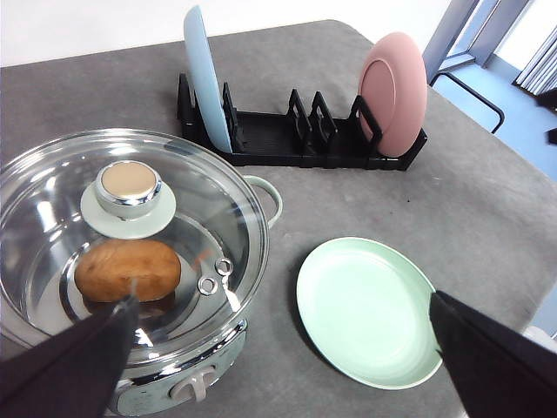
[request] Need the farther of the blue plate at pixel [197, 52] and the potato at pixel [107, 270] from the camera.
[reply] Seen from the camera, of the blue plate at pixel [197, 52] and the potato at pixel [107, 270] the further one is the blue plate.
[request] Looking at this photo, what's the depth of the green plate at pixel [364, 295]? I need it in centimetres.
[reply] The range from the camera to the green plate at pixel [364, 295] is 53.1 cm.
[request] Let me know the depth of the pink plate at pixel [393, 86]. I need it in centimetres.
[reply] The depth of the pink plate at pixel [393, 86] is 60.4 cm.
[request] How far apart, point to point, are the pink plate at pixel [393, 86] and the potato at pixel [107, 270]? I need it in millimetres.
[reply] In the real scene, the pink plate at pixel [393, 86] and the potato at pixel [107, 270] are separated by 472 mm, point to point.
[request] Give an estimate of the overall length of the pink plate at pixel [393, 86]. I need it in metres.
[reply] The estimated length of the pink plate at pixel [393, 86] is 0.178 m.
